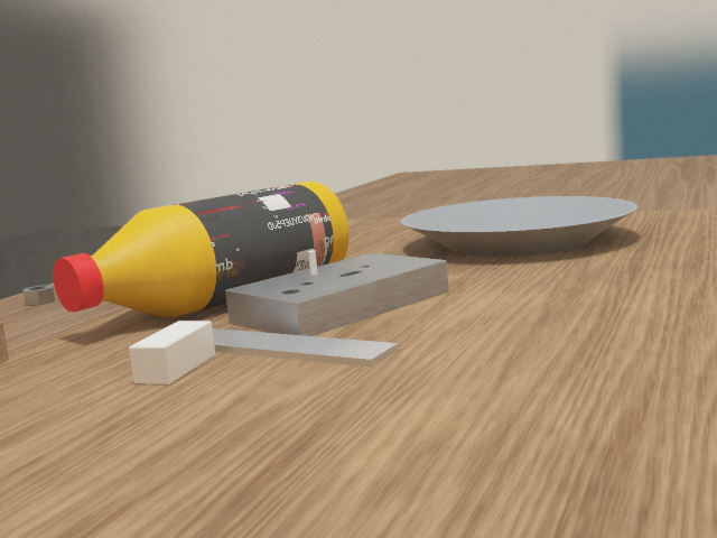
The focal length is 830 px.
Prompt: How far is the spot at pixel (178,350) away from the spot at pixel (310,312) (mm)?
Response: approximately 77 mm

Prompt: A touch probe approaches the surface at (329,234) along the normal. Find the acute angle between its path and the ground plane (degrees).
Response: approximately 1°

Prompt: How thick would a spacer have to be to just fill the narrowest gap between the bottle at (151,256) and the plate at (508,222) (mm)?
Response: approximately 60 mm

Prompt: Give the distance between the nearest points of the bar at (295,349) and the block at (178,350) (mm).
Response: approximately 6 mm

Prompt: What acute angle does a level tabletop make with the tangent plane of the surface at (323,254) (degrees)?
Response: approximately 66°

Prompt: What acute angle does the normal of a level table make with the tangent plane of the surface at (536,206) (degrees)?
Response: approximately 58°

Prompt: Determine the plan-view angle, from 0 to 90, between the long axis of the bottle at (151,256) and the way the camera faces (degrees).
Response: approximately 44°

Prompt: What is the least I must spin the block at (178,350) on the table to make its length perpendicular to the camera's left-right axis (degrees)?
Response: approximately 20°

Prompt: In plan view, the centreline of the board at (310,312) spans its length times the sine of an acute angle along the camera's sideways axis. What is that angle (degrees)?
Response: approximately 48°

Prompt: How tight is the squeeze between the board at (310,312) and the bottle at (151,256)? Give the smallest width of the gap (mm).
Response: approximately 18 mm

